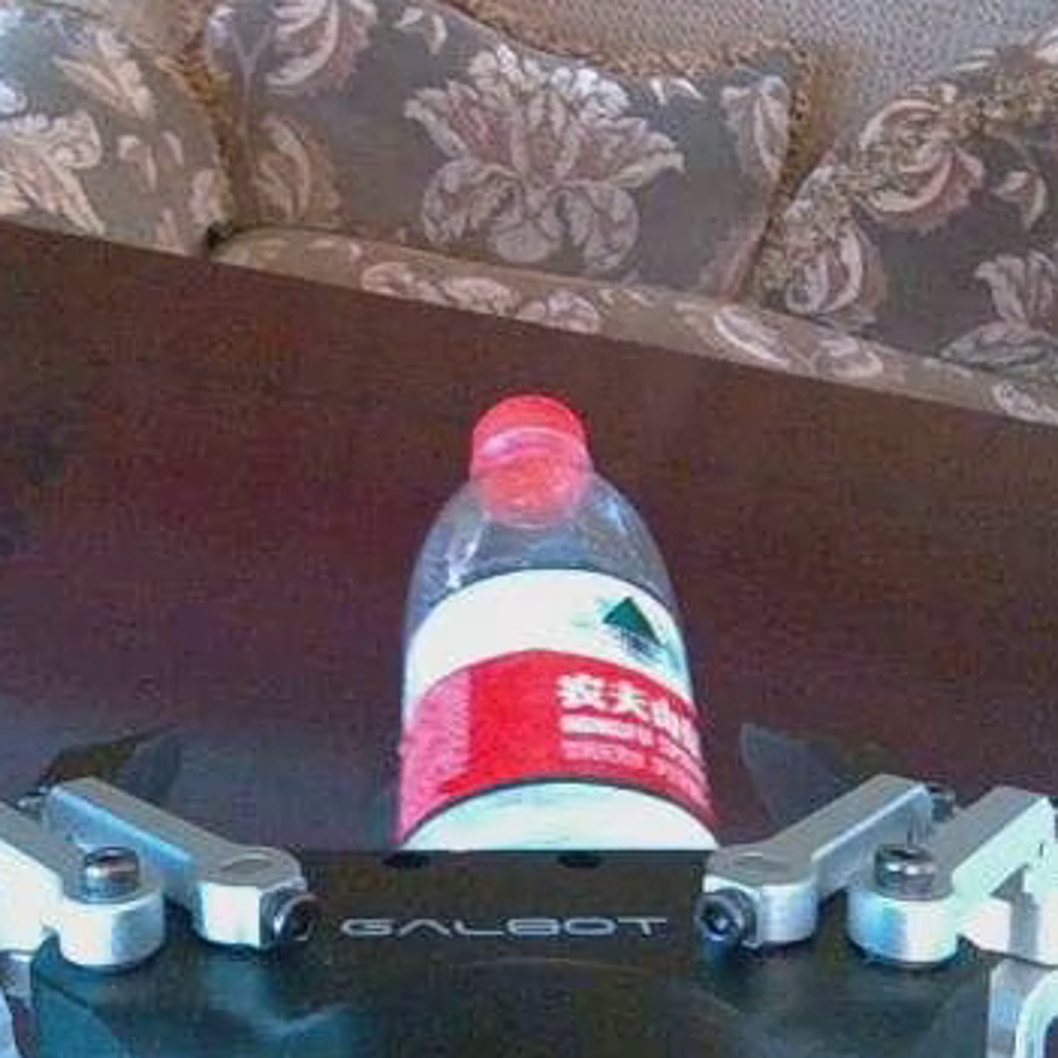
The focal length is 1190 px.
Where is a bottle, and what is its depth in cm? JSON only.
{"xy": [544, 643], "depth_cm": 24.1}
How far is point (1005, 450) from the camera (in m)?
0.445
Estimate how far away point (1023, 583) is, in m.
0.385
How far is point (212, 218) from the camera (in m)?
1.277
